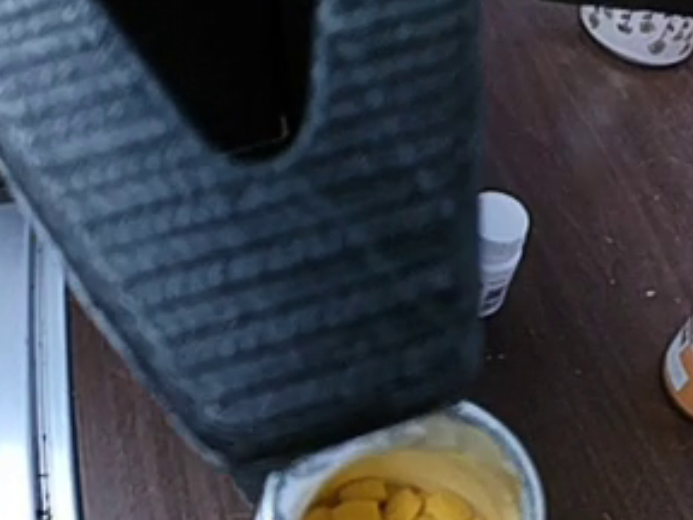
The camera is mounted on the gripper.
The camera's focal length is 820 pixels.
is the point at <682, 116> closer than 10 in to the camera No
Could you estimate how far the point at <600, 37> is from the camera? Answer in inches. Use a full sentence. The point at <600, 37> sits 20.7 in from the camera.
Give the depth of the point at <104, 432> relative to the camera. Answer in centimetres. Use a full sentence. Relative to the camera, the point at <104, 432> sits at a depth of 33.7 cm.
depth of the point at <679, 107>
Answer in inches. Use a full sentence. The camera sees the point at <679, 107> at a depth of 19.8 in.
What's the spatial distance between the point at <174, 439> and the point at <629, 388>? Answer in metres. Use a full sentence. In the real scene, the point at <174, 439> and the point at <629, 388> are separated by 0.209 m, point to point.
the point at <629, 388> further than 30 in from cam No
